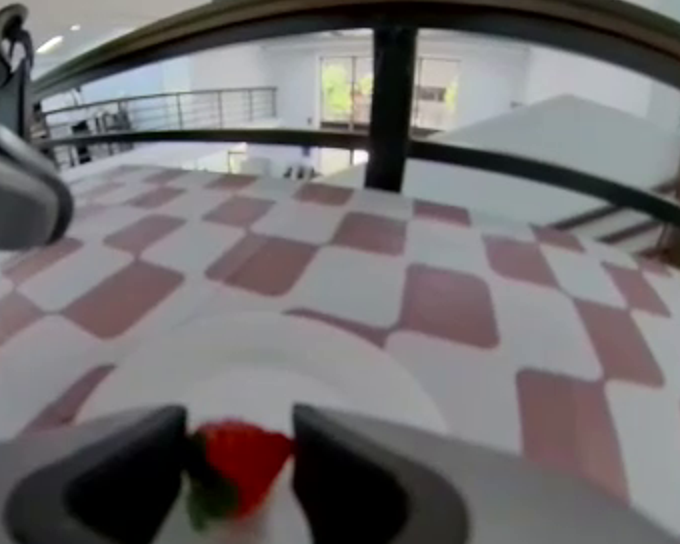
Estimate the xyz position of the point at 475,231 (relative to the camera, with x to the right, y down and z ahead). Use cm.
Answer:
(14.2, -4.1, 32.4)

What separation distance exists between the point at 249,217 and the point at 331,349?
199 mm

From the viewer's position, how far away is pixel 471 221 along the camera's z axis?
0.344 m

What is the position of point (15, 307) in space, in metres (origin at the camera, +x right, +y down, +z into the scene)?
(-0.236, 0.030, 0.137)

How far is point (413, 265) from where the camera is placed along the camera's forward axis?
0.254 m

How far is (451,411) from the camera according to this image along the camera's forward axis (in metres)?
0.146

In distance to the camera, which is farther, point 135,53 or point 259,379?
point 135,53

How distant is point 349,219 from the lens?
0.318 metres

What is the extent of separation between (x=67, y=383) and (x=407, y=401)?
171mm

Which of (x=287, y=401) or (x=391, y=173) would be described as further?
(x=391, y=173)

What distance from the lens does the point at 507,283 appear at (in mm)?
248

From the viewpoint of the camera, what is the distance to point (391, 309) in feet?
0.672

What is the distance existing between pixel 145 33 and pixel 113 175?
306 mm

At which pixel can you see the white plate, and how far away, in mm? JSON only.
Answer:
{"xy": [273, 347], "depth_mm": 150}

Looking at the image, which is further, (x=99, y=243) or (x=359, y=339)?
(x=99, y=243)

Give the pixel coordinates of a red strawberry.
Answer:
(243, 459)

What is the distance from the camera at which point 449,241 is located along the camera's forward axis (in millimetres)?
298

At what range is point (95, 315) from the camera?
0.153 m
